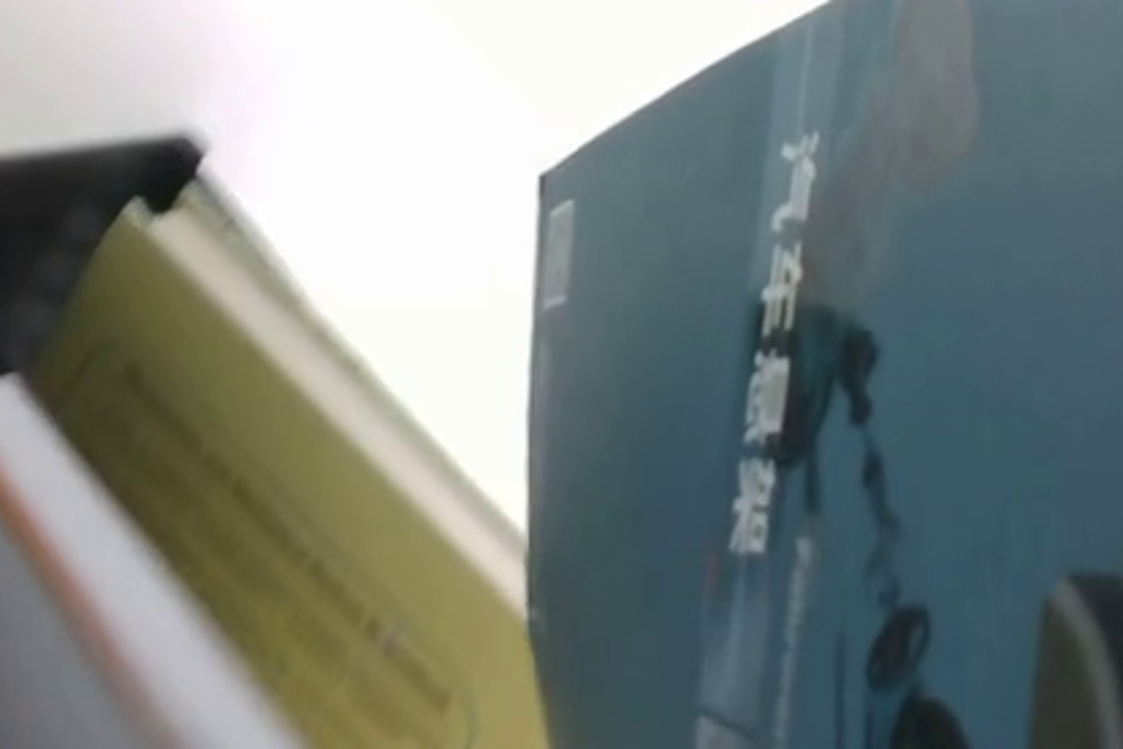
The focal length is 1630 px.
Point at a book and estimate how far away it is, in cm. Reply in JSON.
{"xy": [359, 571], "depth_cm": 41.4}
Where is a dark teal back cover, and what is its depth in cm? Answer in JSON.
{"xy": [896, 359], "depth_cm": 15.6}
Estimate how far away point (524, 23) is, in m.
0.504
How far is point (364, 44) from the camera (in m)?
0.459
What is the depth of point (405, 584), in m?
0.411
